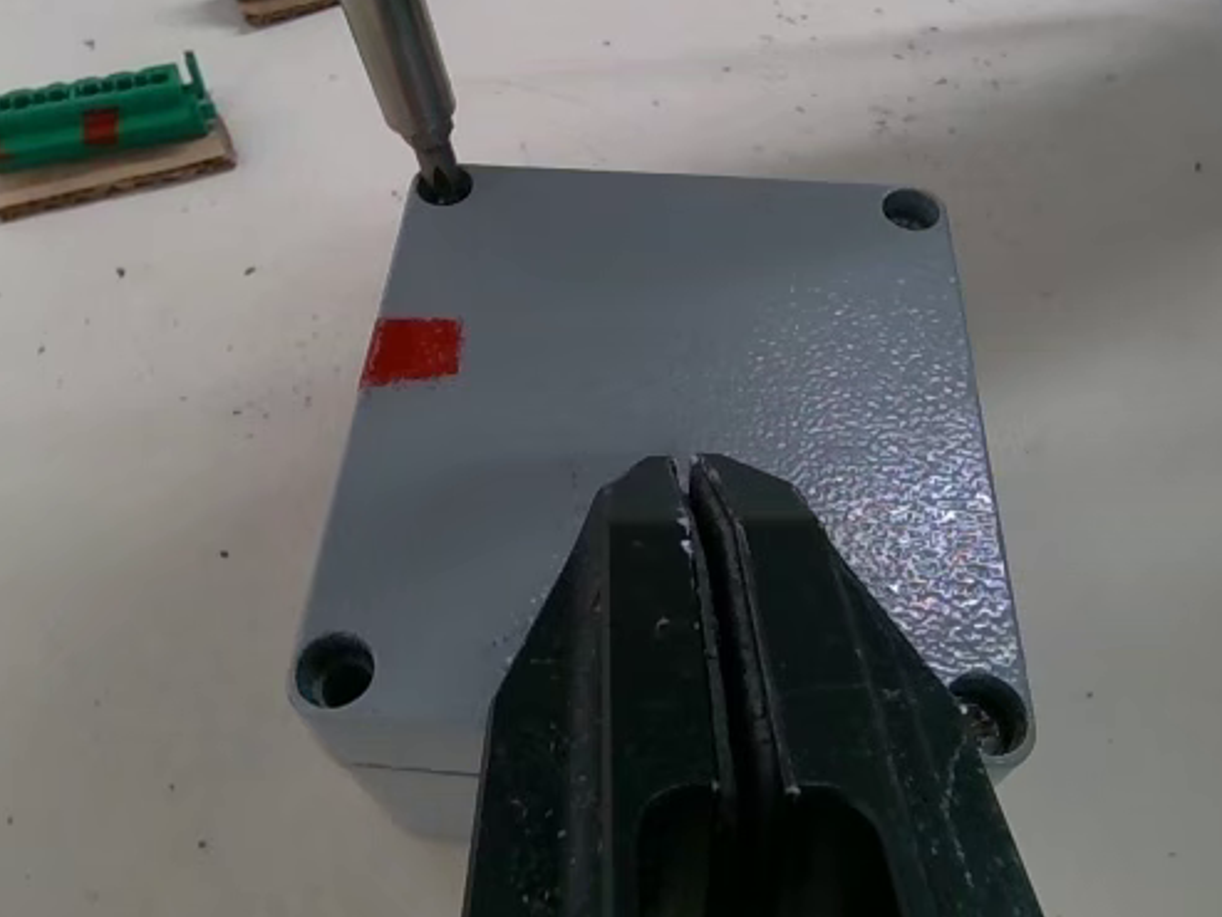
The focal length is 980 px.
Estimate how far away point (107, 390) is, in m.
0.181
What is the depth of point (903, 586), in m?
0.095
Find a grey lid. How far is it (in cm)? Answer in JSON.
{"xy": [687, 363], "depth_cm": 11.2}
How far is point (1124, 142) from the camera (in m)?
0.220
